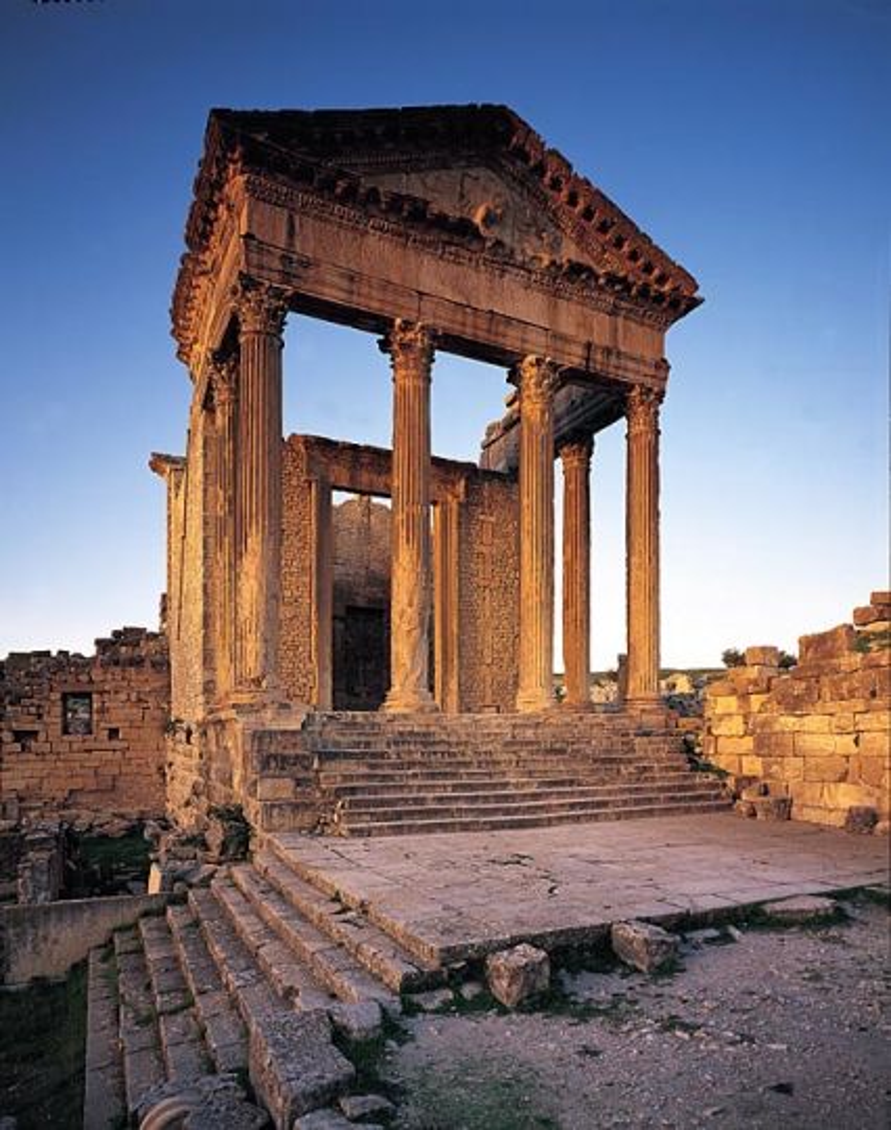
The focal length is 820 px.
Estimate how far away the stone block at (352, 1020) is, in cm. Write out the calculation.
Endpoints: (329, 1014), (382, 1014)
Actual size ~ 26.1 cm
Size in the image = 382 - 329 = 53 px
Depth = focal length * actual size / size in the image = 820 * 26.1 / 53 = 403.8 cm
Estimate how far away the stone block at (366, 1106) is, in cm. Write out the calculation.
Endpoints: (338, 1105), (394, 1108)
Actual size ~ 22.2 cm
Size in the image = sqrt((394 - 338)**2 + (1108 - 1105)**2) = 56 px
Depth = focal length * actual size / size in the image = 820 * 22.2 / 56 = 325.1 cm
